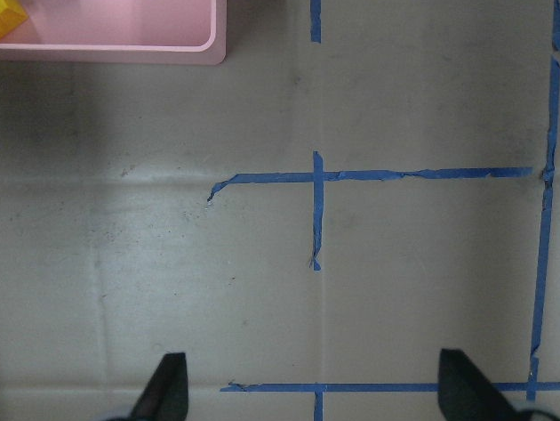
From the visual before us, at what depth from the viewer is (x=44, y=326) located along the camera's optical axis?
46.7cm

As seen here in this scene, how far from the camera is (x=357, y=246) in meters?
0.442

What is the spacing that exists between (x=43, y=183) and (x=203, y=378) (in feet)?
0.914

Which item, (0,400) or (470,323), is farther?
(0,400)

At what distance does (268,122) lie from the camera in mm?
426

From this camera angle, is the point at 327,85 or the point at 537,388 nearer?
the point at 327,85

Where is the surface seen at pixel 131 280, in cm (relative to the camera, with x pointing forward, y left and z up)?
(45.6, 16.5, -7.8)

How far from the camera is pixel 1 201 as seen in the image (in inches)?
17.64

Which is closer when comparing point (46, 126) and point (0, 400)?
point (46, 126)

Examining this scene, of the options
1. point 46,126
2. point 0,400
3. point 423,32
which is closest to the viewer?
point 423,32

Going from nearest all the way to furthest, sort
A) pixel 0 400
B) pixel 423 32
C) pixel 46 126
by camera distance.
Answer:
pixel 423 32 < pixel 46 126 < pixel 0 400

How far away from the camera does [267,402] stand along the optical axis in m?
0.473

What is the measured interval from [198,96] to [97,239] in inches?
7.51

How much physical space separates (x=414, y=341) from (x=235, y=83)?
33.8 centimetres

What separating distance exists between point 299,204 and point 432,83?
18.1 cm

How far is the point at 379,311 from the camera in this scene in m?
0.452

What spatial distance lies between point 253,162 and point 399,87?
0.544ft

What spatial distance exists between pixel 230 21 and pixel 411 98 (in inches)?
7.73

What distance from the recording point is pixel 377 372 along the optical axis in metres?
0.463

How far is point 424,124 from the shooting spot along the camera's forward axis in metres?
0.421

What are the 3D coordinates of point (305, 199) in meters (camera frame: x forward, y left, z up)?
(0.436, -0.027, 0.011)

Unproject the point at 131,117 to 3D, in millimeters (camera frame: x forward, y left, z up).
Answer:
(430, 155, 96)

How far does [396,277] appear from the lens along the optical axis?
0.446m
